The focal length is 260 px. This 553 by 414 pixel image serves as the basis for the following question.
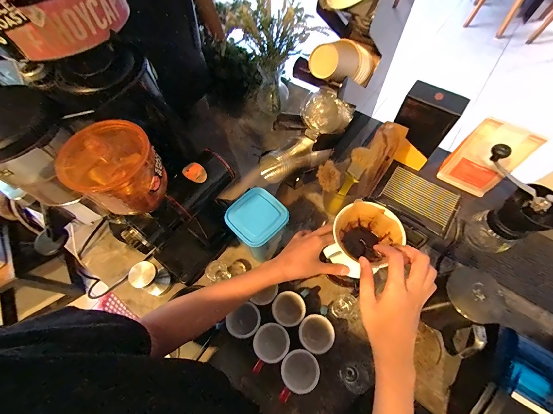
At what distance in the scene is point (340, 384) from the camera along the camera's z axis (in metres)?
0.46

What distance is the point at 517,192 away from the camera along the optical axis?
19.05 inches

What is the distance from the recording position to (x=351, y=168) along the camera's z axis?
0.53 metres

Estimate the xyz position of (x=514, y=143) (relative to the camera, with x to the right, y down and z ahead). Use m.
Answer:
(0.481, -0.129, 0.518)

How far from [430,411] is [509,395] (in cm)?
12.9

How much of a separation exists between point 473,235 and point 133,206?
68.6 cm

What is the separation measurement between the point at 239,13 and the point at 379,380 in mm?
802

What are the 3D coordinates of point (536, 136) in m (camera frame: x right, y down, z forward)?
(0.505, -0.137, 0.497)

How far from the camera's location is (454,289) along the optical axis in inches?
16.90

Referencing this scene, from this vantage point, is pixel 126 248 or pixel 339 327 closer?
pixel 339 327

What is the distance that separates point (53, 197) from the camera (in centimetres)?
38.6

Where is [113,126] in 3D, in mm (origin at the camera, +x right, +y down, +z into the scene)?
(-205, -101, 321)

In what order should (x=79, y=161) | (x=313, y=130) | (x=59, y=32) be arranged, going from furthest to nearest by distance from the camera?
1. (x=313, y=130)
2. (x=79, y=161)
3. (x=59, y=32)

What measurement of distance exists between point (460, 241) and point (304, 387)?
471 mm

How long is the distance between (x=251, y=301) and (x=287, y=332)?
0.280 ft

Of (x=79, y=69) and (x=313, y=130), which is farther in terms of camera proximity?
(x=313, y=130)

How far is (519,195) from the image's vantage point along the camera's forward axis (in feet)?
1.58

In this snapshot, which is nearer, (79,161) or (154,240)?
(79,161)

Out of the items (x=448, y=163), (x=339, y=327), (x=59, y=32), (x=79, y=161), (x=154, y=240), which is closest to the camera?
(x=59, y=32)

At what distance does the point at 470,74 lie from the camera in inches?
80.76

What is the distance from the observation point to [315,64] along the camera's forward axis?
43.6cm

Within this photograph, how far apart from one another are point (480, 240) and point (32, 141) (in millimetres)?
812

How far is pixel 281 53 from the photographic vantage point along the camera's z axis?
643 millimetres
